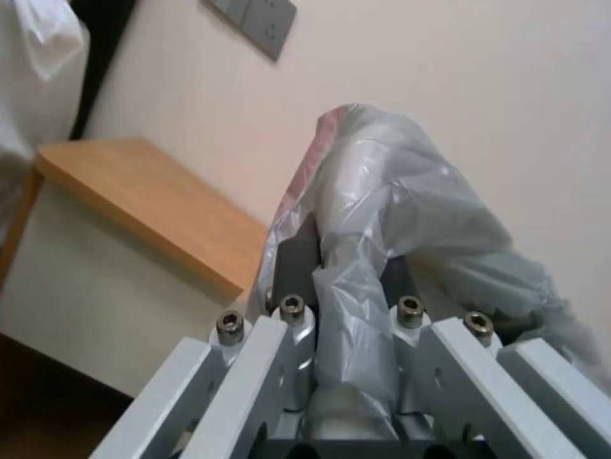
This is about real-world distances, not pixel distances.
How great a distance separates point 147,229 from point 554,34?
91.5 centimetres

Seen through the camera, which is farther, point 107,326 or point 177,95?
point 177,95

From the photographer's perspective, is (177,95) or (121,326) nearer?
(121,326)

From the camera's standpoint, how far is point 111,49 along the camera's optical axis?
57.5 cm

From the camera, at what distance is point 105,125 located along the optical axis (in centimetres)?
61.0

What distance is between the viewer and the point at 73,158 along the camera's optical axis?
0.340 m

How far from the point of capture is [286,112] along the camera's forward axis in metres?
0.664

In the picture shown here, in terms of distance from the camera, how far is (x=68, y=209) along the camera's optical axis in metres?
0.323

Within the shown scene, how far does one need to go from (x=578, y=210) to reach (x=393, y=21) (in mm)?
638

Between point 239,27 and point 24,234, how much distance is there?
1.495 ft

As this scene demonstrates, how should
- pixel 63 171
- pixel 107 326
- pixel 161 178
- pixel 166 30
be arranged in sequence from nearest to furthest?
pixel 63 171, pixel 107 326, pixel 161 178, pixel 166 30

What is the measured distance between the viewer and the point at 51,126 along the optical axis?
17.92 inches

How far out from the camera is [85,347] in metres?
0.352

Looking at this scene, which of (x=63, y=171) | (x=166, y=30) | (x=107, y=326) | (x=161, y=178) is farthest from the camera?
(x=166, y=30)

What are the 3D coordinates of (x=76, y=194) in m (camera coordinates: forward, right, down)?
(0.309, -0.230, -0.026)

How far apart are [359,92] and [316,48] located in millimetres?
118

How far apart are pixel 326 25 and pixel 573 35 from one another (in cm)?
59.4

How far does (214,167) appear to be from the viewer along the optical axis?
2.163 ft

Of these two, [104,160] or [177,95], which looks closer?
[104,160]

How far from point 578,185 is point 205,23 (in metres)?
0.961

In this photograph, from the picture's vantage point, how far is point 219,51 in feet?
2.040

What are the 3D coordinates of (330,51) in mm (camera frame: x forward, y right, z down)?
(657, 50, -282)

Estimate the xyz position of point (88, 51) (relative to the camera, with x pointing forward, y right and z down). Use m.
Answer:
(0.546, -0.385, -0.235)
